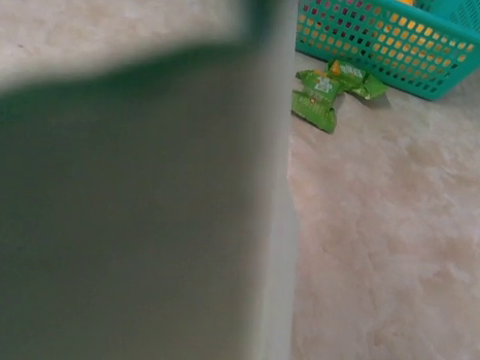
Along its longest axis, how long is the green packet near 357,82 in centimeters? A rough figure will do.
Roughly 7cm.
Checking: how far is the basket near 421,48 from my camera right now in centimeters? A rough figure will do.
That's 47cm.
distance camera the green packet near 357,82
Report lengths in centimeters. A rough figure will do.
I'd say 48cm.
